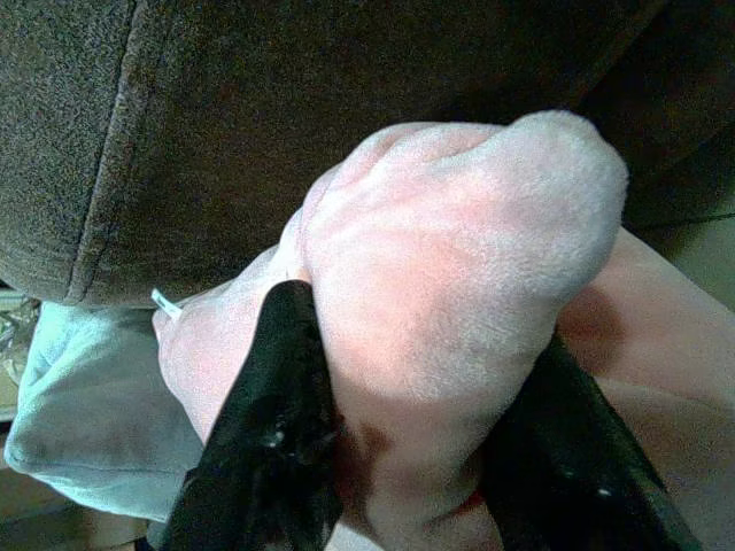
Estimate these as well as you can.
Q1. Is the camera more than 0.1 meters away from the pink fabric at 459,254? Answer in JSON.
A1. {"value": false}

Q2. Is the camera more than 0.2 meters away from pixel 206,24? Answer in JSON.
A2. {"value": false}

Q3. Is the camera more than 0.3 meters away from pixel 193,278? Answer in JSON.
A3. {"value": false}

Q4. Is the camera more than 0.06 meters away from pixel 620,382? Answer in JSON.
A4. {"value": true}

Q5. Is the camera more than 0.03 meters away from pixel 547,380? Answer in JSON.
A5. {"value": true}

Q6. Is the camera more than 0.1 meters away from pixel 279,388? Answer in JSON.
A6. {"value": false}

